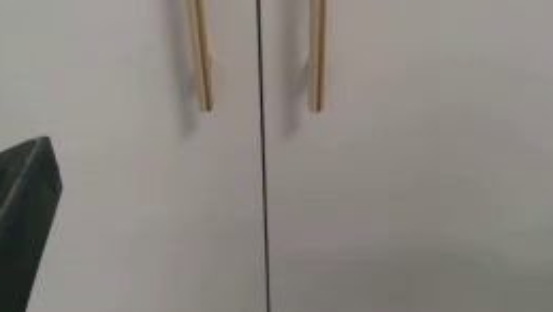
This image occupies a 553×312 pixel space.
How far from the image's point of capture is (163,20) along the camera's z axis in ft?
1.492

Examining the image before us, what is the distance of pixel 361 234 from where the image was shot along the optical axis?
598mm

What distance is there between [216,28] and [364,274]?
0.938 ft

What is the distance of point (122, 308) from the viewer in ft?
2.163

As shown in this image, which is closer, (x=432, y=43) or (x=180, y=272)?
(x=432, y=43)

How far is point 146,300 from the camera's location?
2.140 feet

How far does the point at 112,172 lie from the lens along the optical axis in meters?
0.543

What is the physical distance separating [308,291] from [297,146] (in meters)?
0.181

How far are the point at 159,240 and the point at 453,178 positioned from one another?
0.828ft

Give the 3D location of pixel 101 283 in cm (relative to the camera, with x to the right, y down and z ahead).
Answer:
(-16.2, 11.8, 63.4)

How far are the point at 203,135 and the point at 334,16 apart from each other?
0.135 m

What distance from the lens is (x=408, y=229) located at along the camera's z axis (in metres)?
0.596

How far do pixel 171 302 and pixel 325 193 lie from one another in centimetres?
20.1

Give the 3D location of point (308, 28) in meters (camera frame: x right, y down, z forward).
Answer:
(0.021, -0.083, 0.461)

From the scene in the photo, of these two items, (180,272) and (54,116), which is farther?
(180,272)

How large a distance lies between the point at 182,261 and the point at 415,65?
0.273m

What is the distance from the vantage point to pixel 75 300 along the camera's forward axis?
65.0cm

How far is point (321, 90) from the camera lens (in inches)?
19.07

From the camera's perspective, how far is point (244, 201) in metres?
0.567

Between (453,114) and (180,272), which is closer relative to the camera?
(453,114)

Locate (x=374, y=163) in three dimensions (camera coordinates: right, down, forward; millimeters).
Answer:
(76, 6, 543)
